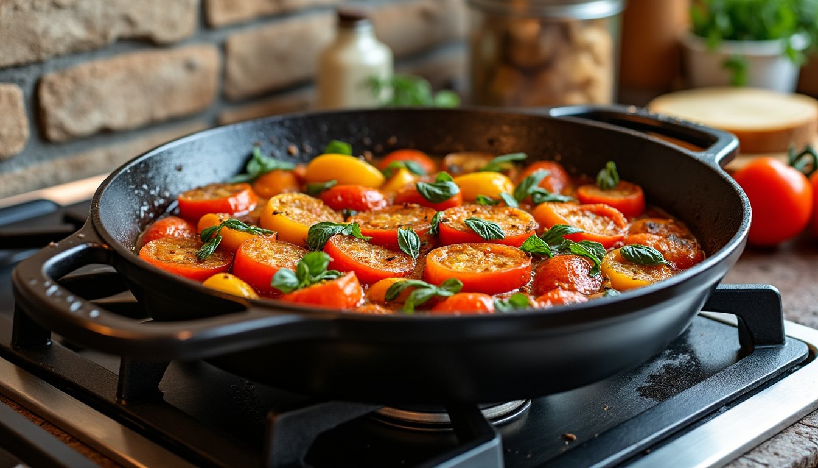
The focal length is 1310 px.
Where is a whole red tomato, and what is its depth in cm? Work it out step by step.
Pixel: (775, 200)
Opposite edges: (765, 157), (784, 240)
Size in pixels = sqrt((784 - 765)**2 + (240 - 157)**2) = 85 px
Real size ~ 5.7 cm
Distance = focal length * real size / size in pixels = 1310 * 5.7 / 85 = 87.8 cm
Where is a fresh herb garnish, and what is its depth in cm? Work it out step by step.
Pixel: (216, 235)
Opposite edges: (196, 251), (275, 231)
Size in pixels = sqrt((275 - 196)**2 + (251 - 231)**2) = 81 px
Real size ~ 4.4 cm
Distance = focal length * real size / size in pixels = 1310 * 4.4 / 81 = 71.2 cm
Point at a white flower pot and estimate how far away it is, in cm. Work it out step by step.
Pixel: (756, 59)
Opposite edges: (685, 59), (798, 66)
Size in pixels = sqrt((798 - 685)**2 + (66 - 59)**2) = 113 px
Real size ~ 9.8 cm
Distance = focal length * real size / size in pixels = 1310 * 9.8 / 113 = 113.6 cm
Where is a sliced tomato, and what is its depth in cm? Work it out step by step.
Pixel: (479, 267)
Opposite edges: (426, 263), (530, 270)
Size in pixels = sqrt((530 - 426)**2 + (270 - 263)**2) = 104 px
Real size ~ 5.3 cm
Distance = focal length * real size / size in pixels = 1310 * 5.3 / 104 = 66.8 cm
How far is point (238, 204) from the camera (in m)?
0.771
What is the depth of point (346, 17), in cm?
100.6
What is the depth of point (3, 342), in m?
0.699
